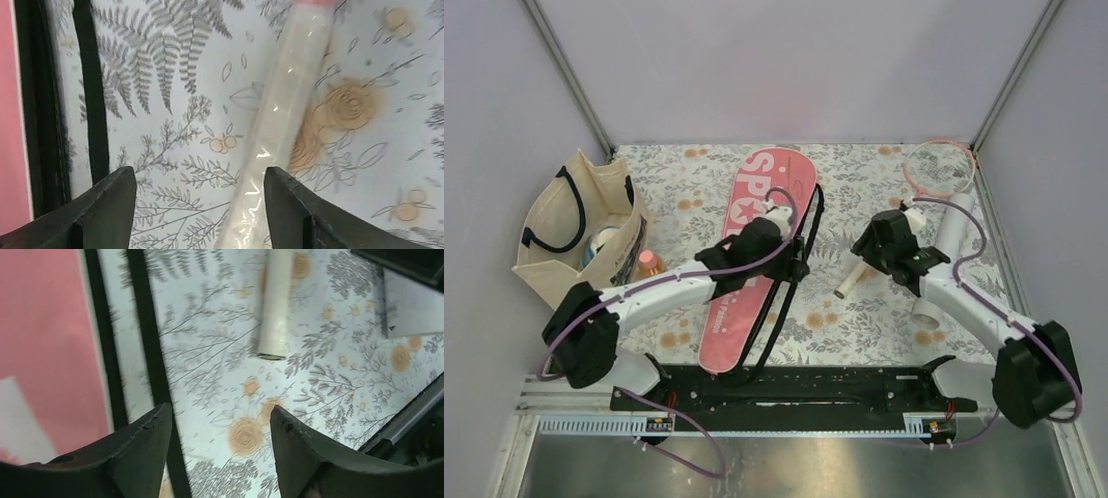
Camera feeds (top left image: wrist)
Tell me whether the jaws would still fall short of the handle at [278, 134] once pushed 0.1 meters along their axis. no
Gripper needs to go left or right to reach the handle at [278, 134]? right
